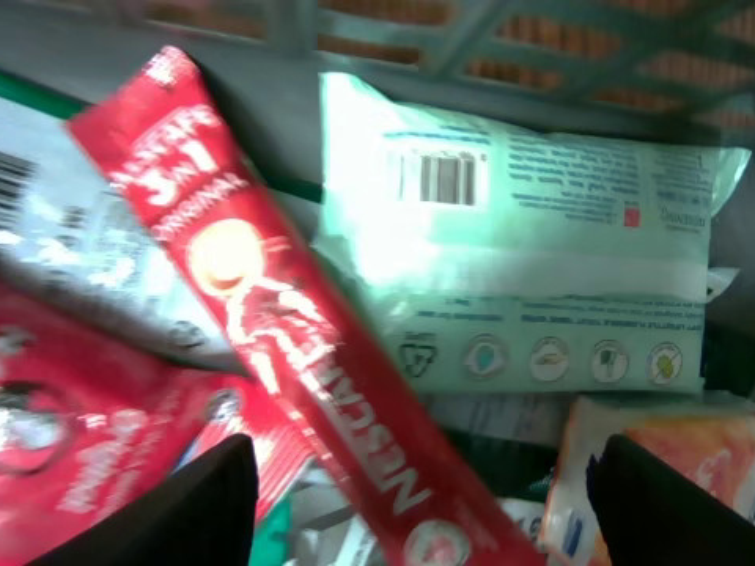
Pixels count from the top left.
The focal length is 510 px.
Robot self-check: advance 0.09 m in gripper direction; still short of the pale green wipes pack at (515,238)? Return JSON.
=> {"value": false}
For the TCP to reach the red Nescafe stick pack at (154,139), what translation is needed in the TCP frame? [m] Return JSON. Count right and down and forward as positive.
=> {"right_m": -0.062, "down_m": -0.050, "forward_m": 0.050}
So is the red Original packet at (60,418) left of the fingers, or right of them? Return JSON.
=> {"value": "left"}
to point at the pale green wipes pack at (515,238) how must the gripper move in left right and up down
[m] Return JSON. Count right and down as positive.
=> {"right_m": 0.025, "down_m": -0.024}
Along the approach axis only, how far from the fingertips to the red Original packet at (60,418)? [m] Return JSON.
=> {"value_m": 0.011}
